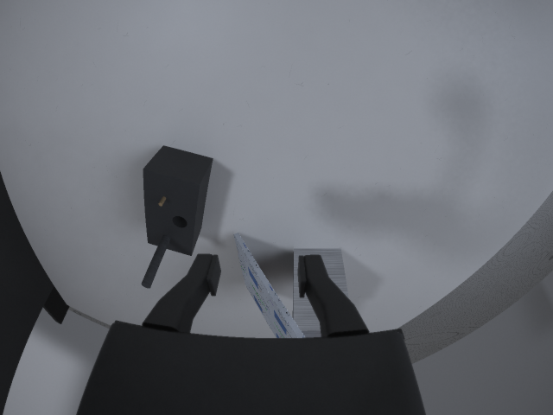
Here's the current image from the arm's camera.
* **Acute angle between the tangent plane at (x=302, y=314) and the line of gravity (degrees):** 0
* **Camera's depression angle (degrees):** 50
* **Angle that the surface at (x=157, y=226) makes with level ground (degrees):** 0
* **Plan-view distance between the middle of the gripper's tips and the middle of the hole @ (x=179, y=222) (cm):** 11
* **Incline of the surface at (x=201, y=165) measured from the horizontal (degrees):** 90
